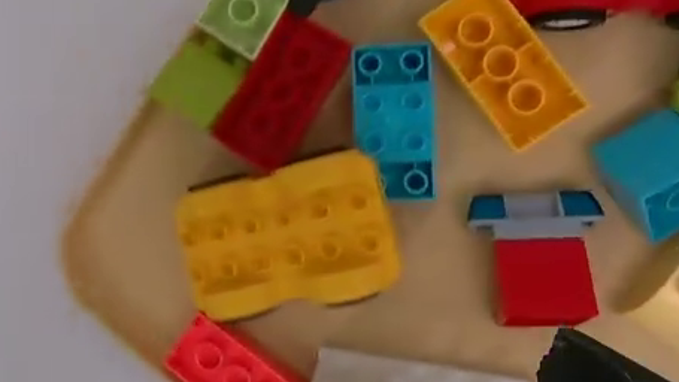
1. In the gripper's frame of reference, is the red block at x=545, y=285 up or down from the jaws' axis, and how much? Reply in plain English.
The gripper's vertical error to the red block at x=545, y=285, expressed in its own frame, is 6.8 cm down.
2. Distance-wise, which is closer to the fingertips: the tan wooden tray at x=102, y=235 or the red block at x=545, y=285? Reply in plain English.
Given the tan wooden tray at x=102, y=235 and the red block at x=545, y=285, the closer one to the gripper is the red block.
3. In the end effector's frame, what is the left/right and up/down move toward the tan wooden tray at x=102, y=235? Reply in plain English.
In the gripper frame, pointing the fingers straight at the tan wooden tray at x=102, y=235 calls for a shift of 7.8 cm to the left and 9.6 cm down.
